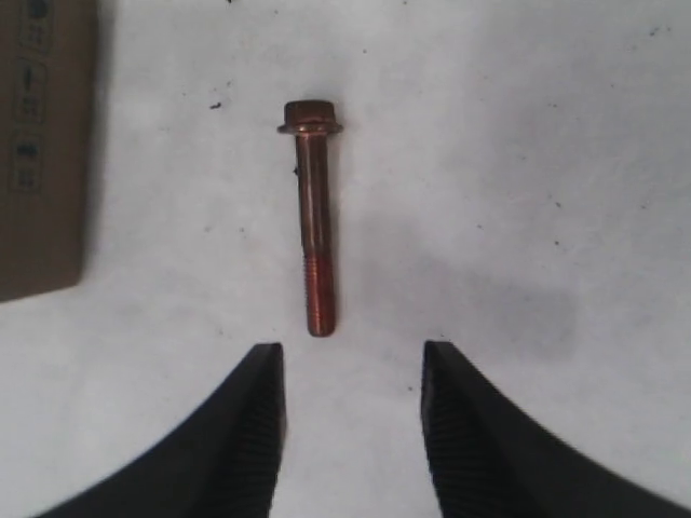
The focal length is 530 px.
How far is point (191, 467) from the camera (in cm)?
7.1
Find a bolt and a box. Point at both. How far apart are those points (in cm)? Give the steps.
Bolt: pixel (314, 216), depth ≈ 17.9 cm
Box: pixel (43, 162), depth ≈ 17.7 cm
Gap across the image ≈ 9.0 cm
Depth gap = 17.9 - 17.7 = 0.2 cm
Straight-line distance = √(gap across the image² + depth gap²) = √(9.0² + 0.2²) = 9.0 cm
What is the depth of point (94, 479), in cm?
21.8
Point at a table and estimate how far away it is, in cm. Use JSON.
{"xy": [540, 162], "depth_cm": 16.7}
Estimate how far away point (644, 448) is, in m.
0.166
